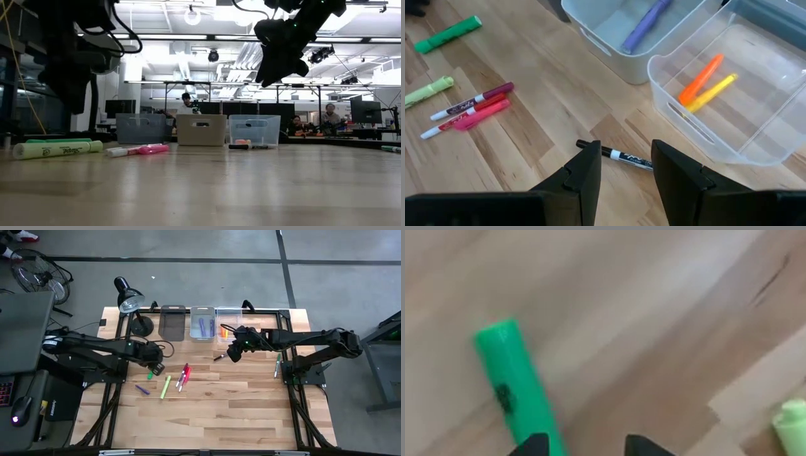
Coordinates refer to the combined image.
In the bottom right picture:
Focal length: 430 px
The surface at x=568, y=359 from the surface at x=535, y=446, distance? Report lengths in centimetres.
About 8.5 centimetres.

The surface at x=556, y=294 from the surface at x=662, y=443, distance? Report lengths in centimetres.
About 7.6 centimetres.

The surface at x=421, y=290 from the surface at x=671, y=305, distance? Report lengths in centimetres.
About 10.1 centimetres.

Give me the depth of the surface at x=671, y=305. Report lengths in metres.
About 0.184 metres.

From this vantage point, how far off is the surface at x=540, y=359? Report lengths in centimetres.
About 17.6 centimetres.

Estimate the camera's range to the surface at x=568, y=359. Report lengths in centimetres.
About 17.8 centimetres.

